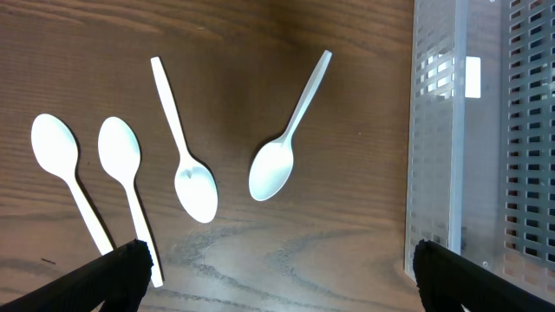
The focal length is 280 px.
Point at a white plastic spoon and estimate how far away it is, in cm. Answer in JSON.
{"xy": [195, 185], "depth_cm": 27.6}
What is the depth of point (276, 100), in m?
0.288
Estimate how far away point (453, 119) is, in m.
0.216
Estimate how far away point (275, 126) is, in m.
0.287
